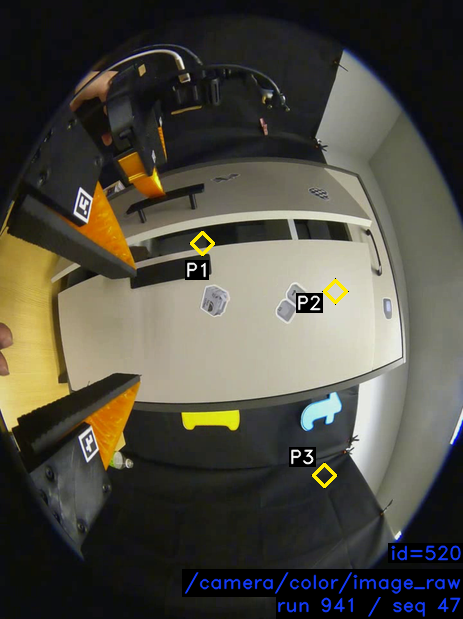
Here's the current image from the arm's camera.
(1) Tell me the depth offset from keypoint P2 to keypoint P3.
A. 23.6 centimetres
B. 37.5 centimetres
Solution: B. 37.5 centimetres
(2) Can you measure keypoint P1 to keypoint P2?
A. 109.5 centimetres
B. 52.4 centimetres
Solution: B. 52.4 centimetres
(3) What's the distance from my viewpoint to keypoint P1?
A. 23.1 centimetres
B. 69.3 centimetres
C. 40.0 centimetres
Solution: B. 69.3 centimetres
